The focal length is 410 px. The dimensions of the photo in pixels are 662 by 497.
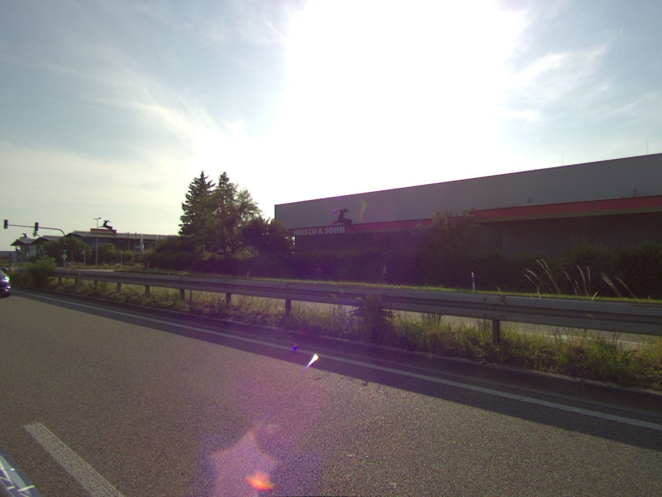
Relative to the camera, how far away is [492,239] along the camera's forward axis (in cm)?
3766

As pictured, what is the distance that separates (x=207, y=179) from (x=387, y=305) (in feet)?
222

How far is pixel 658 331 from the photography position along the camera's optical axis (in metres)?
4.32

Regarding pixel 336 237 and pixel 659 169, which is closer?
pixel 659 169

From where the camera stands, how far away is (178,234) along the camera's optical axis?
6875cm

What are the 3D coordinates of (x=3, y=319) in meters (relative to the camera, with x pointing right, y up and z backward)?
(-7.93, -1.67, -9.79)

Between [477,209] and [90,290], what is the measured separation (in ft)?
109

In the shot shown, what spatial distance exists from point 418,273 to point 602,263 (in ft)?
37.8

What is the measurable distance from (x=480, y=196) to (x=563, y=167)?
696 cm

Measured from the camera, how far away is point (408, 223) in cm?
4327

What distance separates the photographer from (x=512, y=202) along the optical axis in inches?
1437

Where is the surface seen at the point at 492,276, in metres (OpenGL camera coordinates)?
(10.79, -1.85, -27.91)

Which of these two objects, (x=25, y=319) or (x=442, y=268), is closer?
(x=25, y=319)

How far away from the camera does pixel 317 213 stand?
5149 cm

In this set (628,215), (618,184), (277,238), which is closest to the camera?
(628,215)

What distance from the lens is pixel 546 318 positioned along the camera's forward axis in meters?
4.99

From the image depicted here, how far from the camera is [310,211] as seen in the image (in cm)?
5217

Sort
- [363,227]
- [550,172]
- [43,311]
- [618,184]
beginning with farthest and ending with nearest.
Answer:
[363,227] → [550,172] → [618,184] → [43,311]

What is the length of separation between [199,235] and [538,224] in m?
38.1

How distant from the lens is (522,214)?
32074 mm

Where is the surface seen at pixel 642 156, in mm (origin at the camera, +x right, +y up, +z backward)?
(22690, 6534, -30706)

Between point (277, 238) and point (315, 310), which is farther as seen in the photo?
point (277, 238)

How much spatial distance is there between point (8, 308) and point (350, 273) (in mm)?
26181
